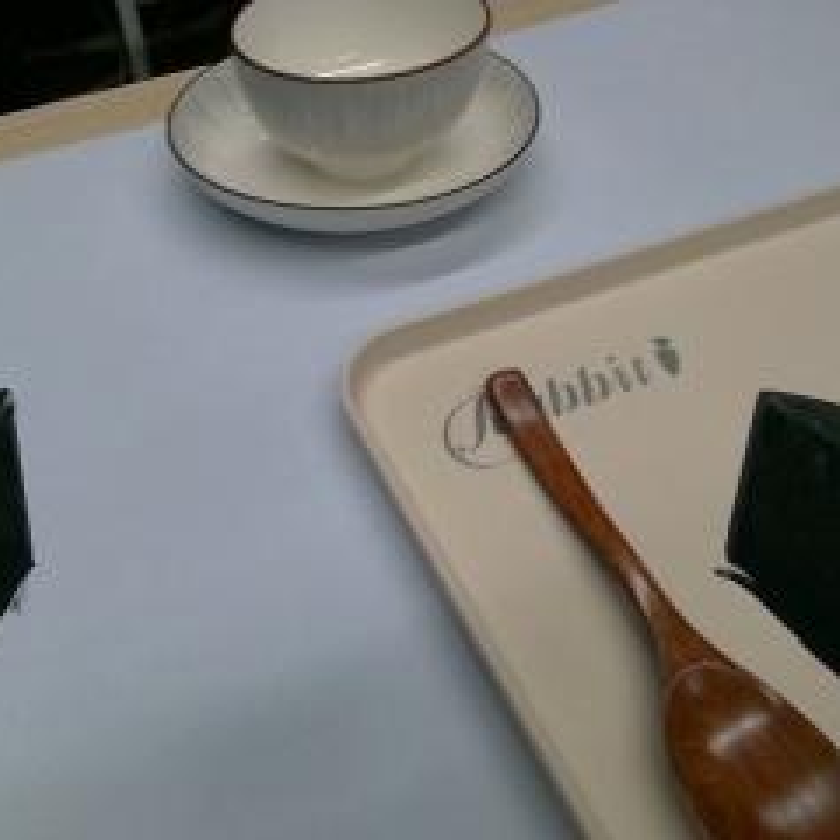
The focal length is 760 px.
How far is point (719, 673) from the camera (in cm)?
19.6
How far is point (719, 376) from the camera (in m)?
0.28
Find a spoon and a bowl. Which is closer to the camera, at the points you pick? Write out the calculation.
Spoon: pixel (771, 782), depth ~ 17.5 cm
Bowl: pixel (348, 120), depth ~ 31.3 cm
Comparison: 17.5 < 31.3
Closer to the camera: spoon
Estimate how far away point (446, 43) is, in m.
0.36
